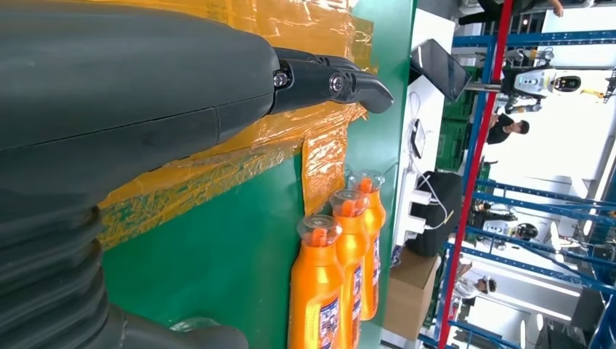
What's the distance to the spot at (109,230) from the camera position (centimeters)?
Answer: The camera is 22.9cm from the spot at (109,230).
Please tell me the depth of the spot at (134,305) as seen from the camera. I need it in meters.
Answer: It's 0.257m away.
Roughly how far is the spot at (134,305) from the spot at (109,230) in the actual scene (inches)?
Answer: Looks like 2.9in.
